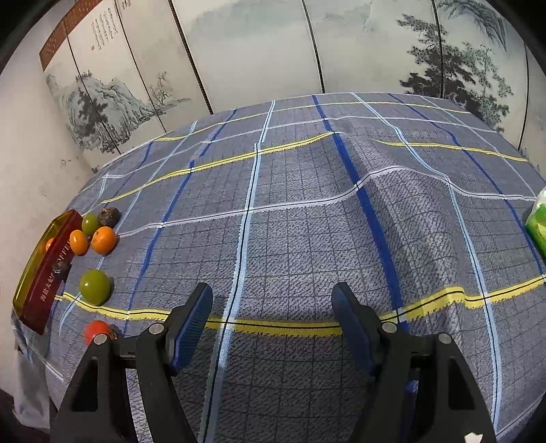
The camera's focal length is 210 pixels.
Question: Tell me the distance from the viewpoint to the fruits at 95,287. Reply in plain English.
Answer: Looking through the camera, the fruits at 95,287 is about 14.3 centimetres away.

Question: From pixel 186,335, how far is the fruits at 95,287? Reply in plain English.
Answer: Straight-line distance, pixel 186,335 to the fruits at 95,287: 15.0 centimetres.

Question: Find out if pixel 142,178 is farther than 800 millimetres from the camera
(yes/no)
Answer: No

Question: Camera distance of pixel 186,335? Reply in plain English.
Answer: Seen from the camera, pixel 186,335 lies at a depth of 7.5 centimetres.

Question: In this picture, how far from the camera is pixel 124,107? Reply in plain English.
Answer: Pixel 124,107 lies at roughly 93.0 centimetres from the camera.

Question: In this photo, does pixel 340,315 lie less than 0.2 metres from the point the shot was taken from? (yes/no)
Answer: Yes

